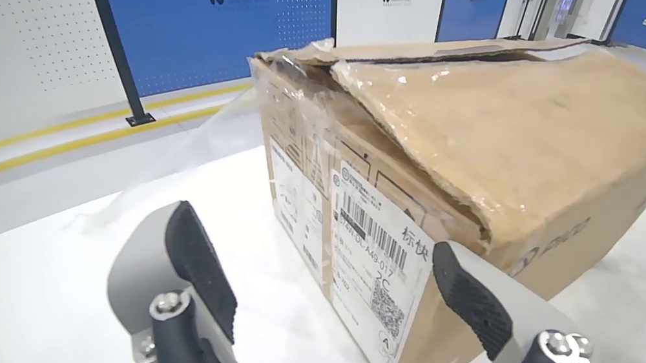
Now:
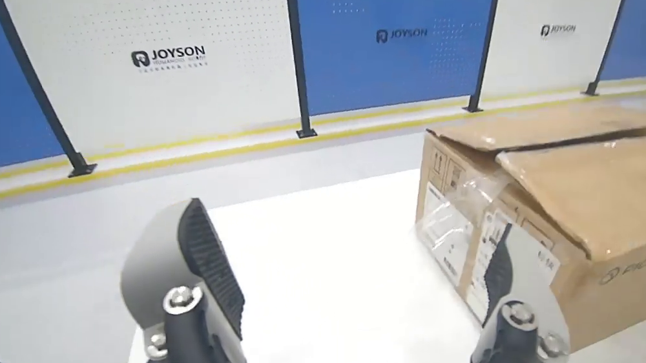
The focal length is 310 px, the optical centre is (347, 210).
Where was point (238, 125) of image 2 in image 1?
[39, 119]
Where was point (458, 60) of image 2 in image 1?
[308, 27]
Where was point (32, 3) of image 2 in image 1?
out of view
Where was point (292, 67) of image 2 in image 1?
[106, 36]
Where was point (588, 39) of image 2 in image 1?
[423, 6]
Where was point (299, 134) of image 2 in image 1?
[130, 121]
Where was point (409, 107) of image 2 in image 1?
hidden
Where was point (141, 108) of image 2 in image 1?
out of view
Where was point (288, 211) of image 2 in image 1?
[70, 234]
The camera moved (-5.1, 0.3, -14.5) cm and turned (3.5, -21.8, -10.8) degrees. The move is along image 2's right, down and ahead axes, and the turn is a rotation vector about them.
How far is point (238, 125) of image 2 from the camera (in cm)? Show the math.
In image 1: (39, 119)
Lens distortion: too large to triangulate
Depth ≈ 217.5 cm
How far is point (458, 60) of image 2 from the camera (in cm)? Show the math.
In image 1: (308, 27)
Lens distortion: small
With the camera's turn undone = (308, 27) rotated by (-3.5, 21.8, 10.8) degrees = (461, 51)
Shift in y = 51 - 60 = -9 px, too small to triangulate
Depth ≈ 237.8 cm
